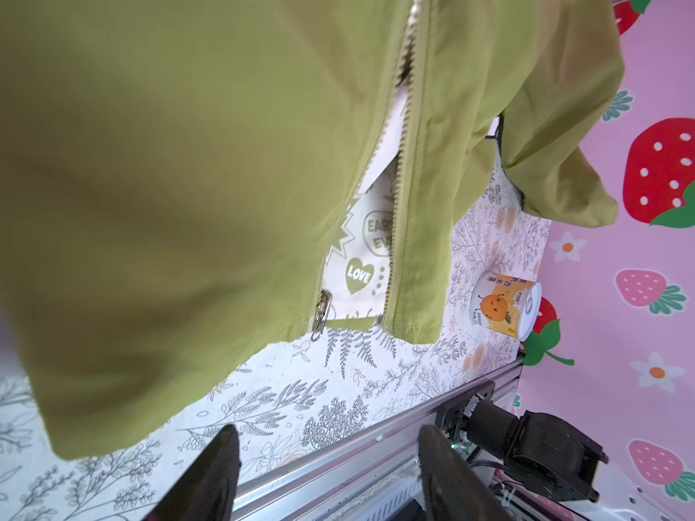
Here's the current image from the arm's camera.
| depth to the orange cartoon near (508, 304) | 36.6 cm. |
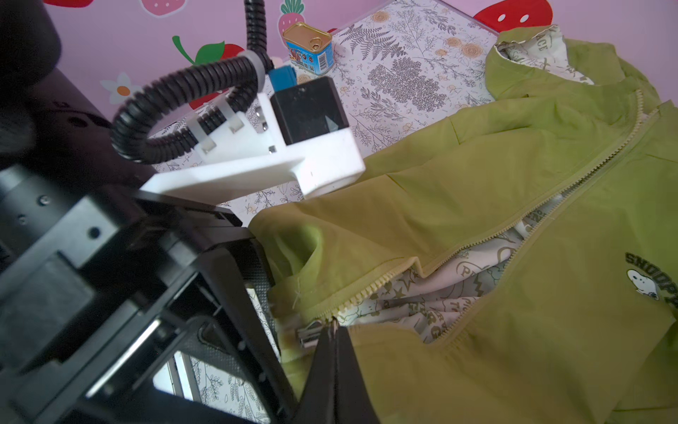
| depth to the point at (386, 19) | 53.5 cm. |
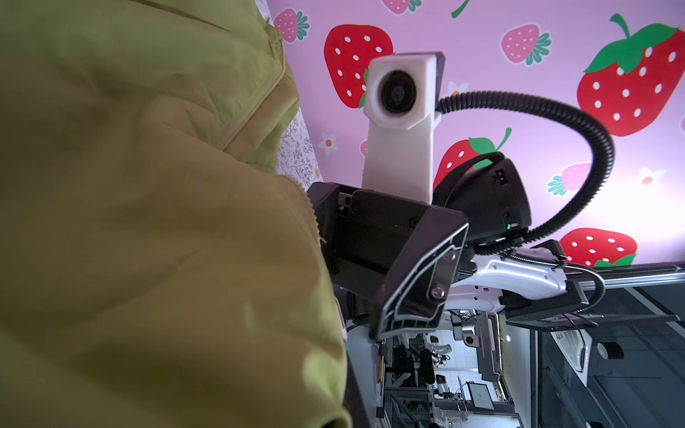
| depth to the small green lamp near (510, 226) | 19.4 cm. |
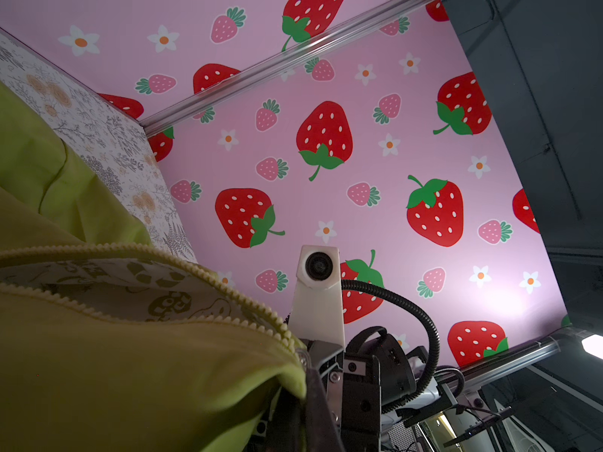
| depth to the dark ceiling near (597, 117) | 181.1 cm. |
